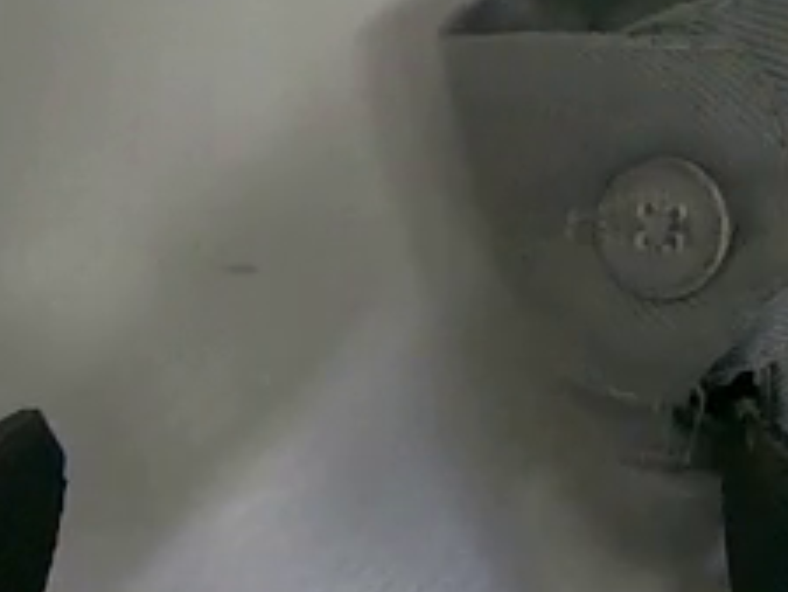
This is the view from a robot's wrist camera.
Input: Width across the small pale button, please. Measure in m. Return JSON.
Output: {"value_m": 0.016}
